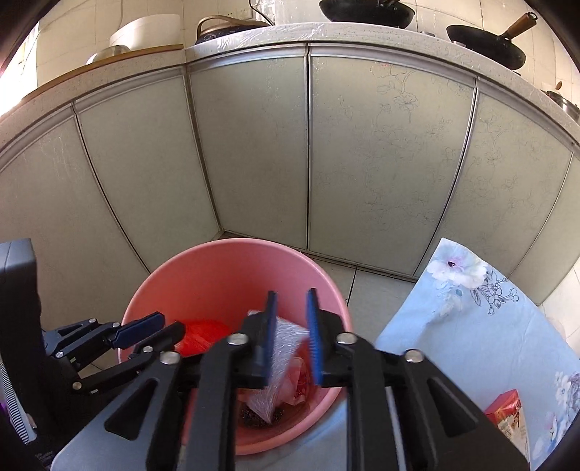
**Question:** Quick sanity check: the surface at (383, 237) more than 29 cm out from the camera?
**Answer:** Yes.

**Question:** Quick sanity check: the surface at (323, 117) more than 22 cm out from the camera?
**Answer:** Yes.

**Question:** Quick sanity check: the surface at (272, 169) more than 100 cm out from the camera?
**Answer:** No.

**Question:** Quick sanity check: the surface at (205, 104) more than 120 cm out from the camera?
**Answer:** No.

**Question:** Quick sanity check: the surface at (385, 210) more than 100 cm out from the camera?
**Answer:** No.

**Question:** Quick sanity check: the surface at (353, 236) more than 200 cm out from the camera?
**Answer:** No.

**Question:** From this vantage point, how far off is the surface at (315, 60)?
**Answer:** ~38.4 cm.

